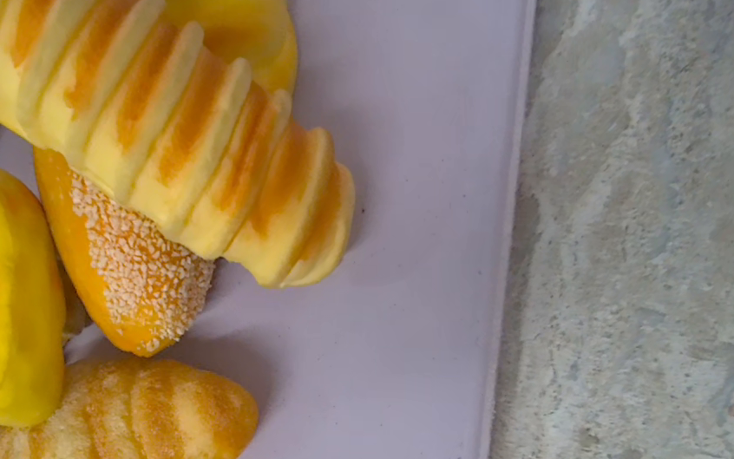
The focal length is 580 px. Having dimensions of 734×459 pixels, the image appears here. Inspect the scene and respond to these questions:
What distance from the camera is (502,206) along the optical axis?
21.6cm

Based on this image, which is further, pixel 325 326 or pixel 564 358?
pixel 325 326

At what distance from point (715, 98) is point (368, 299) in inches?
5.08

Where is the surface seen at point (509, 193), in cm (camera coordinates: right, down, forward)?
(4.7, -0.9, 20.8)

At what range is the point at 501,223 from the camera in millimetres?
216

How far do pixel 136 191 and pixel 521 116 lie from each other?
0.424 ft

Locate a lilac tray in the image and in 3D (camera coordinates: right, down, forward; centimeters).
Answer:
(373, 424), at (0.2, 6.8, 20.9)

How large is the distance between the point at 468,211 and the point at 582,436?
0.273 ft

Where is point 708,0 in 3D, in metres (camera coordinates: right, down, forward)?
(0.111, -0.067, 0.222)

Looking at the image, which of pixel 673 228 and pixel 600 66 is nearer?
pixel 673 228

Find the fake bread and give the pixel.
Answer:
(94, 199)

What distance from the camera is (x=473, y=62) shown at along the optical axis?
0.784 feet

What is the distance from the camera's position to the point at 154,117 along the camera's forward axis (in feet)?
0.574

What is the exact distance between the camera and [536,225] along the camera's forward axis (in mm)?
215

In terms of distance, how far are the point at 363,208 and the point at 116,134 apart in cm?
9.6

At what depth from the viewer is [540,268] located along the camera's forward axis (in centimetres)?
21.0

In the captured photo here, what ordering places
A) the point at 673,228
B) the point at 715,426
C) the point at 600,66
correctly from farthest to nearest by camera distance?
the point at 600,66
the point at 673,228
the point at 715,426

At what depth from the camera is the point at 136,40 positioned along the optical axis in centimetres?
17.8

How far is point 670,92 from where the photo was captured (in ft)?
0.708
